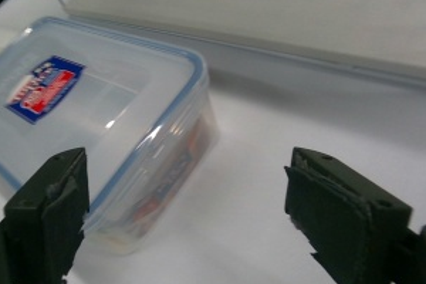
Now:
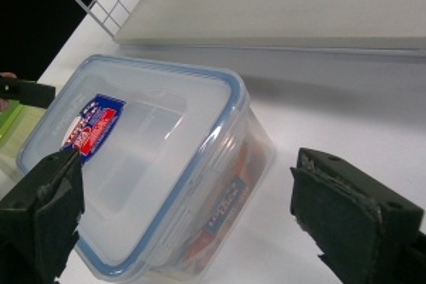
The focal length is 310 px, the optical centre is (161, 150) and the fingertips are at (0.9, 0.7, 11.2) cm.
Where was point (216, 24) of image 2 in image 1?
[173, 13]
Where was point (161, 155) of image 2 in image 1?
[121, 120]
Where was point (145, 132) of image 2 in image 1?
[105, 97]
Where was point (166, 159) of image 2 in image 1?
[128, 124]
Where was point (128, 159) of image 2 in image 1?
[86, 121]
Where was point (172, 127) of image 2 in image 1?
[134, 95]
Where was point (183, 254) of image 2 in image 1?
[131, 216]
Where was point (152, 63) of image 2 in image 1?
[115, 33]
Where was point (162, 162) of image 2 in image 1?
[123, 126]
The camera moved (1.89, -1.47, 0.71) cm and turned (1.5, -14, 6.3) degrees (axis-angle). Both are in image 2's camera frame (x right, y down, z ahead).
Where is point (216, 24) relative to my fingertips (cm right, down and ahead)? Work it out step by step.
In image 1: (173, 13)
Lens distortion: small
With the camera's turn undone = (173, 13) rotated by (-1.5, 14, -6.3) degrees = (235, 13)
Parallax in x = 235 − 216 = 19 px
Pixels from centre = 235 − 161 = 74 px
Depth = (focal length × move right − pixels from centre × move ahead) / parallax = (310 × 1.89 − 74 × 0.71) / 19 = (585.9 − 52.54) / 19 = 533.36 / 19 = 28.1 cm
Right of the camera = (x − centre x) × depth / focal length = (216 − 161) × 28.1 / 310 = 5.0 cm
Down from the camera = (y − centre y) × depth / focal length = (24 − 150) × 28.1 / 310 = -11.4 cm
Offset = (right, down, depth) − fingertips = (5.0, -11.4, 28.1) − (0.9, 0.7, 11.2) = (4.1, -12.1, 16.9) cm
Would the fingertips close on that exact spot? no
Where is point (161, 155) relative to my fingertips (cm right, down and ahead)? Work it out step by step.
In image 1: (121, 120)
Lens distortion: small
With the camera's turn undone = (121, 120) rotated by (-1.5, 14, -6.3) degrees = (194, 129)
Parallax in x = 194 − 161 = 33 px
Pixels from centre = 194 − 161 = 33 px
Depth = (focal length × move right − pixels from centre × move ahead) / parallax = (310 × 1.89 − 33 × 0.71) / 33 = (585.9 − 23.43) / 33 = 562.47 / 33 = 17.0 cm
Right of the camera = (x − centre x) × depth / focal length = (161 − 161) × 17.0 / 310 = 0.0 cm
Down from the camera = (y − centre y) × depth / focal length = (155 − 150) × 17.0 / 310 = 0.3 cm
Offset = (right, down, depth) − fingertips = (0.0, 0.3, 17.0) − (0.9, 0.7, 11.2) = (-0.9, -0.4, 5.8) cm
Would the fingertips close on that exact spot? no
